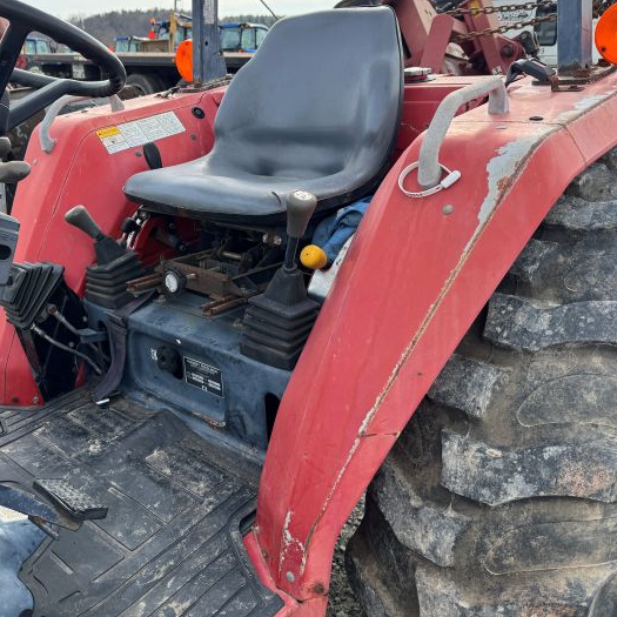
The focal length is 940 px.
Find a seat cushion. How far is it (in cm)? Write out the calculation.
Location: (295, 122)
Edges: (166, 212), (398, 38)
Apparent span = sqrt((398 - 166)^2 + (212 - 38)^2) = 290 px
Actual span: about 56.3 cm
Distance = focal length * actual span / apparent span = 940 * 56.3 / 290 = 182.5 cm
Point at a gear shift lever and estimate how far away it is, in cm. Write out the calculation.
Location: (282, 299)
Edges: (270, 364), (303, 190)
Apparent span = sqrt((303 - 270)^2 + (364 - 190)^2) = 177 px
Actual span: about 28.1 cm
Distance = focal length * actual span / apparent span = 940 * 28.1 / 177 = 149.2 cm
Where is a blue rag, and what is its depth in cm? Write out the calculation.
Location: (339, 228)
Edges: (321, 247), (368, 196)
Apparent span = sqrt((368 - 321)^2 + (247 - 196)^2) = 69 px
Actual span: about 11.8 cm
Distance = focal length * actual span / apparent span = 940 * 11.8 / 69 = 160.8 cm
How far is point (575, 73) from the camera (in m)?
1.609
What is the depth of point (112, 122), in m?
1.998
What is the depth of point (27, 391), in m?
1.880
